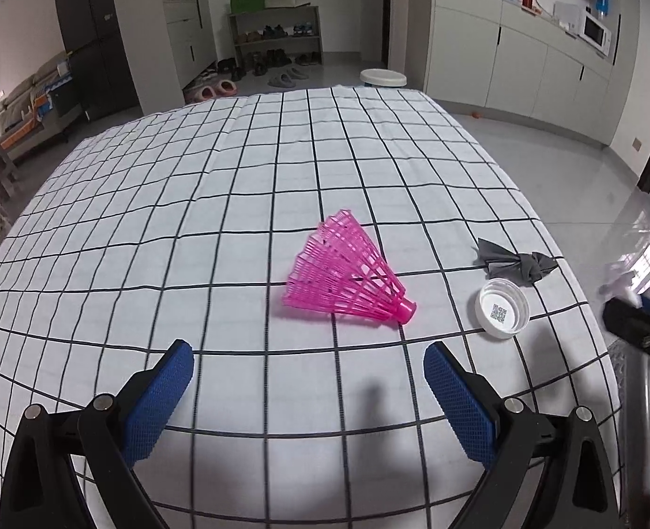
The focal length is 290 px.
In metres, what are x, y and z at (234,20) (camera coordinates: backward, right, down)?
(-1.836, -0.789, -2.233)

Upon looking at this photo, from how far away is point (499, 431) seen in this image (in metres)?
0.059

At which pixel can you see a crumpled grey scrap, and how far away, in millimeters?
(516, 263), 174 millimeters

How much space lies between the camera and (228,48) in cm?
211.8

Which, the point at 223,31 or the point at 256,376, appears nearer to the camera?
the point at 256,376

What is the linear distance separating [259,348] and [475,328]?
0.131 metres

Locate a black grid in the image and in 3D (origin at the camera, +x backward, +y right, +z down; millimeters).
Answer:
(215,210), at (-227, -91, -45)

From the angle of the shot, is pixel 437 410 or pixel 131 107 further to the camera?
pixel 131 107

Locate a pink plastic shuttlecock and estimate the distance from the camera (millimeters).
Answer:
(349, 281), 161 millimeters

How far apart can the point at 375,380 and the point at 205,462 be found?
0.328ft

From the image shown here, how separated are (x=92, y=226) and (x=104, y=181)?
3.76 inches

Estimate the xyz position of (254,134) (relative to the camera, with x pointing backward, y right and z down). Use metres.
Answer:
(-0.313, -0.083, -0.155)

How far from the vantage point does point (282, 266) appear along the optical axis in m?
0.191

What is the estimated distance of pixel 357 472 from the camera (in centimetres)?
11.2

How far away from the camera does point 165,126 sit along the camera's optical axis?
14.23 inches

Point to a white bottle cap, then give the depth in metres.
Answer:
[503,314], 0.163 metres

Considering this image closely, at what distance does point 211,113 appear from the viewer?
37.3 cm

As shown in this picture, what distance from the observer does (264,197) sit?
0.773 feet

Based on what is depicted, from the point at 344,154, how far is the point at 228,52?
2885 millimetres

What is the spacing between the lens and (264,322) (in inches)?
6.49

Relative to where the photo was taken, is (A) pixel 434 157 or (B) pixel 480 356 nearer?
(B) pixel 480 356
